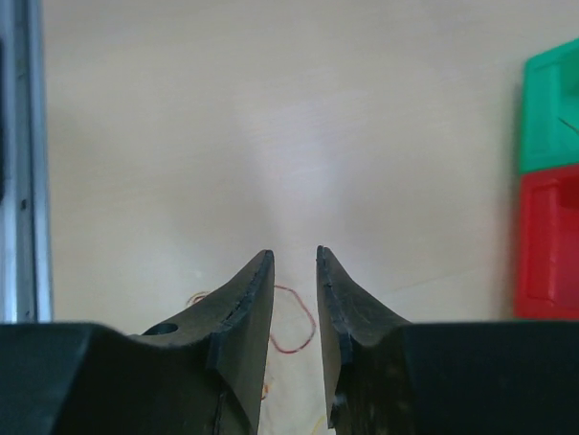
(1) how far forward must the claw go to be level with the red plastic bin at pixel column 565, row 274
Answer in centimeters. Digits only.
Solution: 7.6
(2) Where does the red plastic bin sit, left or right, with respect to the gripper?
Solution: right
